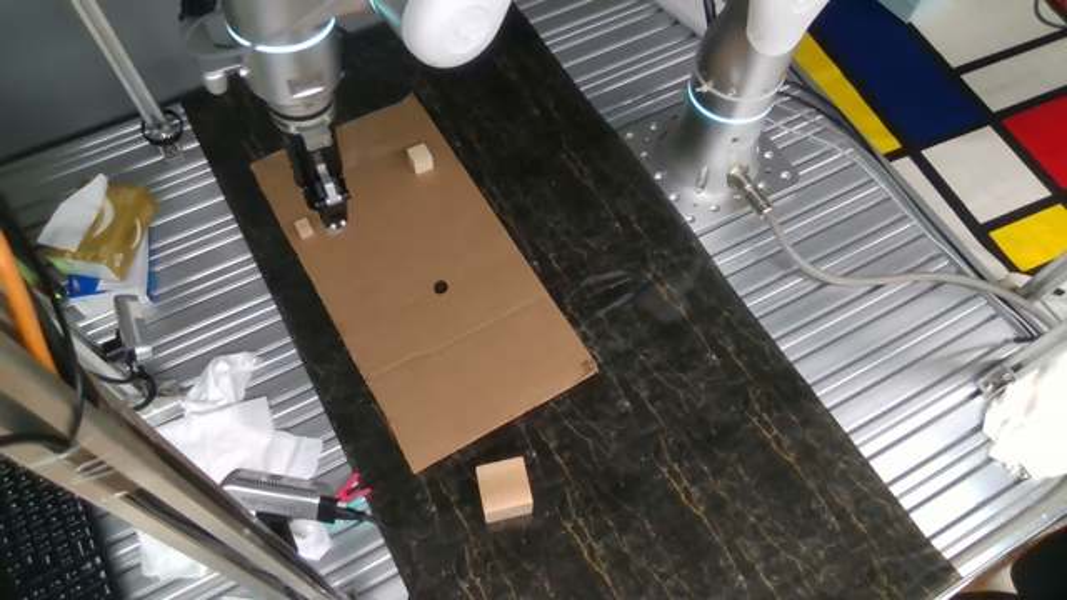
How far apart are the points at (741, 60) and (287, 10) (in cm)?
57.4
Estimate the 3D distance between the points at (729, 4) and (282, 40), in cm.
54.5
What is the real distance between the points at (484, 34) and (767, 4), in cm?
38.5
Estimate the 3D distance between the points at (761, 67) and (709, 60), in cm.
7.1
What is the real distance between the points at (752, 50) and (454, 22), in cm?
47.0
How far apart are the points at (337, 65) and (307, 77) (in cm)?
4.1
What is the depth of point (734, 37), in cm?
96.2
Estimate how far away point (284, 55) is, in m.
0.712
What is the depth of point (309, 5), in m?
0.681
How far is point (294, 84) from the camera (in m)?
0.743
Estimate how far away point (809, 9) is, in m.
0.911
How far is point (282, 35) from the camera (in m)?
0.692
